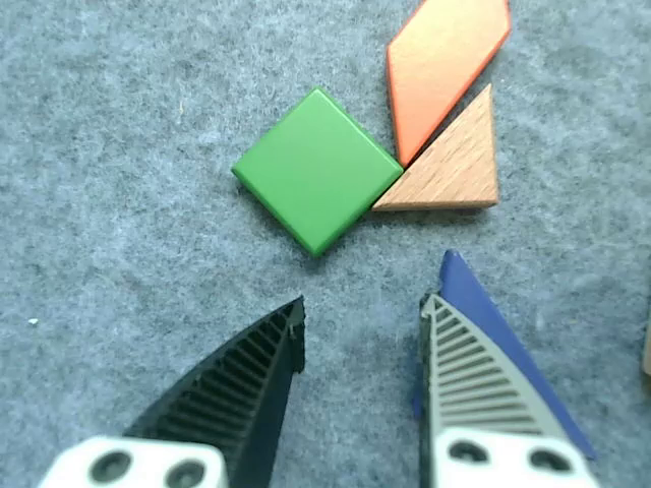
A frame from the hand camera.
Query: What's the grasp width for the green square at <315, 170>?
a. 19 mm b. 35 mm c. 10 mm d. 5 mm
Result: b. 35 mm
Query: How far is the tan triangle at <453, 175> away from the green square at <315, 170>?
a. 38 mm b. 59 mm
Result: a. 38 mm
